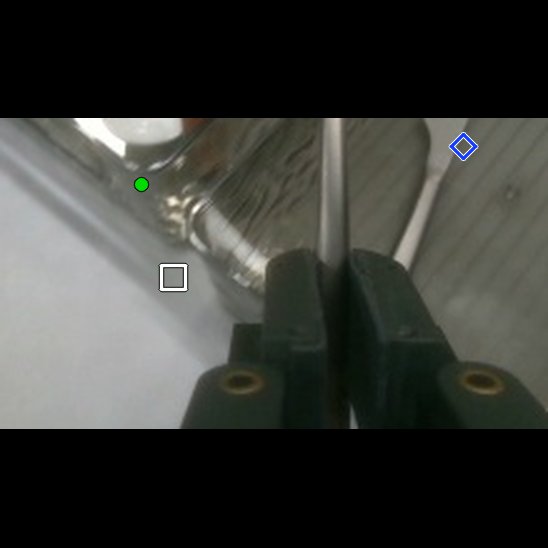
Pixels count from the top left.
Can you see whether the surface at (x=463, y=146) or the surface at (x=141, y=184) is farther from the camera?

The surface at (x=463, y=146) is more distant.

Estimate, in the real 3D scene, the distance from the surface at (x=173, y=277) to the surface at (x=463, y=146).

154 millimetres

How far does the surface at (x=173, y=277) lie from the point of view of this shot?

Looks like 247 millimetres.

